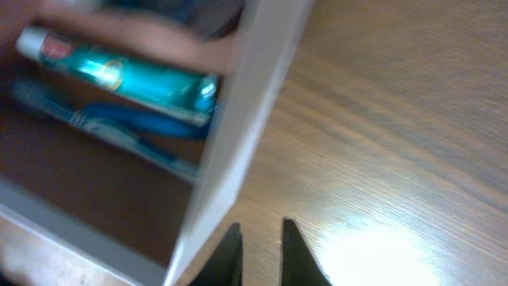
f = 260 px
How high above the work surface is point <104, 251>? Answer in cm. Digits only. 8.8
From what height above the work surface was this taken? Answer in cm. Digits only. 16.5
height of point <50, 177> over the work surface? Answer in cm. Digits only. 6.5
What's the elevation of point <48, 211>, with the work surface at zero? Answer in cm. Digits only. 8.3
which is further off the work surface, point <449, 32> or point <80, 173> point <80, 173>
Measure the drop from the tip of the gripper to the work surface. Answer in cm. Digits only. 8.5
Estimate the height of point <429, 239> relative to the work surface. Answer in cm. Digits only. 0.0
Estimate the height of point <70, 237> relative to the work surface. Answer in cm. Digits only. 8.9
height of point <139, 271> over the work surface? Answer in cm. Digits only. 8.8
